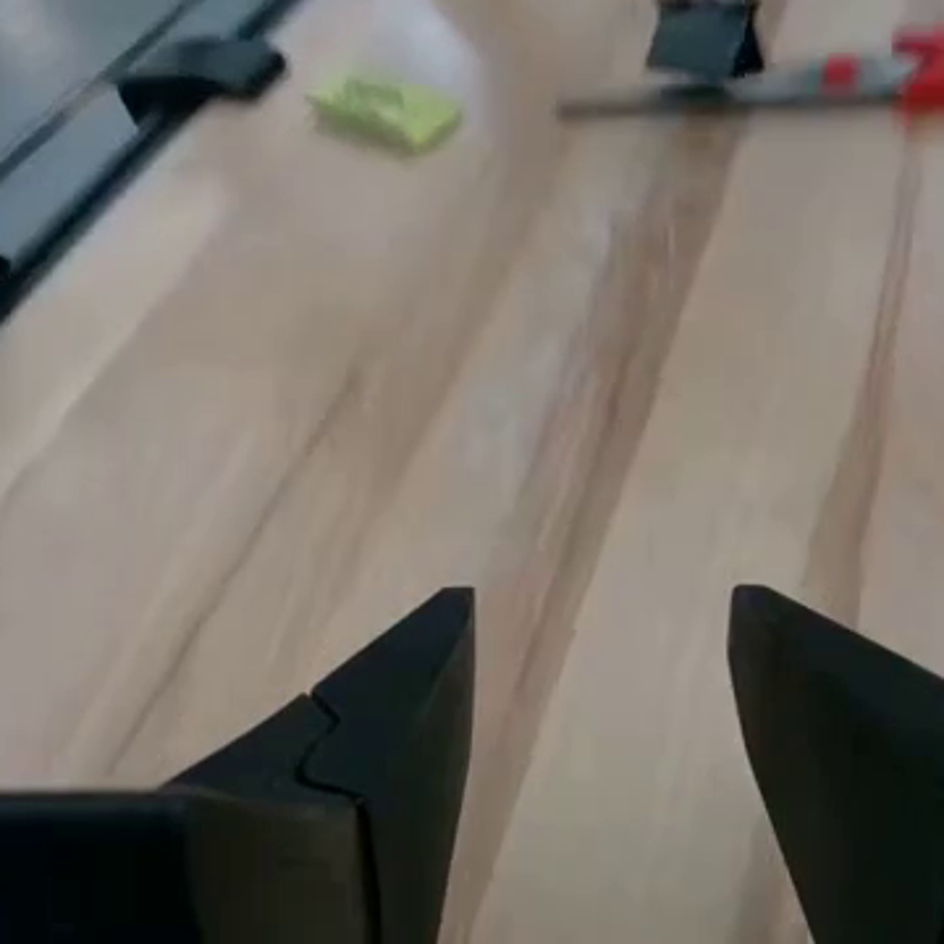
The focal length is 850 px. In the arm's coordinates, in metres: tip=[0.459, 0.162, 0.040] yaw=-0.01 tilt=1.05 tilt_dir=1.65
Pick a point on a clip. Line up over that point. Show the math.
Clip: at (706, 40)
Where the gripper would land: (621, 743)
Error right in the picture ≈ 0.042 m
Error up in the picture ≈ 0.195 m
Picture right, in the arm's axes = (cos(yaw), sin(yaw)) = (cos(-0.01), sin(-0.01)) = (1.000, -0.010)
Picture up, in the arm's axes = (-sin(yaw), cos(yaw)) = (0.010, 1.000)
Move = error right · picture right + error up · picture up = 0.042 · (1.000, -0.010) + 0.195 · (0.010, 1.000) = (0.044, 0.195) m
Goal = tip + move = (0.459, 0.162) + (0.044, 0.195) = (0.503, 0.357) m
Length of the move = √(0.044² + 0.195²) = 0.200 m
Lined up before the move (within 0.02 m)? 0.200 ≥ 0.02, so no
